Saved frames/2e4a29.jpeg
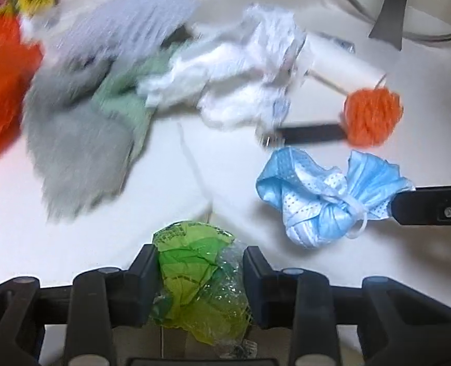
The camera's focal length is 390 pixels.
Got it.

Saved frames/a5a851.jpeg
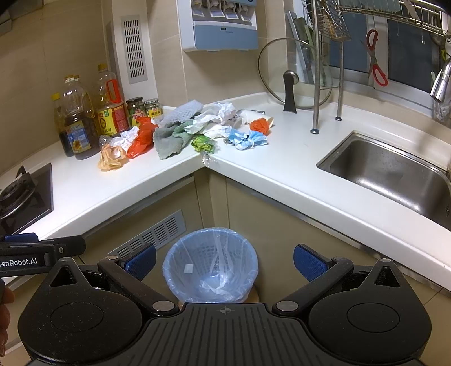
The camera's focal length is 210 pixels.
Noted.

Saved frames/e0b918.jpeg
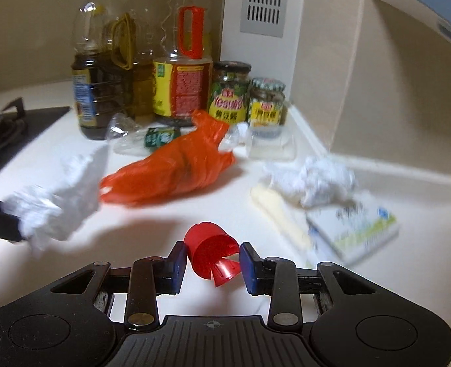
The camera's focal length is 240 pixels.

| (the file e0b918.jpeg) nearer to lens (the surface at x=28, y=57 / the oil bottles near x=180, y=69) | the oil bottles near x=180, y=69 |
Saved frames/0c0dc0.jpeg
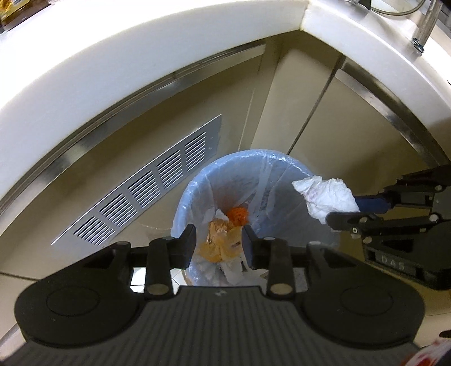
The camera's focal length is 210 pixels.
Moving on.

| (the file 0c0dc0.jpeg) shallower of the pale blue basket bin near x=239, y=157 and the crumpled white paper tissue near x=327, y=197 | the crumpled white paper tissue |
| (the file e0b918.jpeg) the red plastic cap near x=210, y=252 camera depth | 5 inches |
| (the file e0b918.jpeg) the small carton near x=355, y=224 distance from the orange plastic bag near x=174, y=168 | 8 inches |
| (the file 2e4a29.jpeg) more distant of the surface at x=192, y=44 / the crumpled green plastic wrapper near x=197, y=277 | the surface at x=192, y=44 |
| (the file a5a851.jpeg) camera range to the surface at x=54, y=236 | 12 inches |
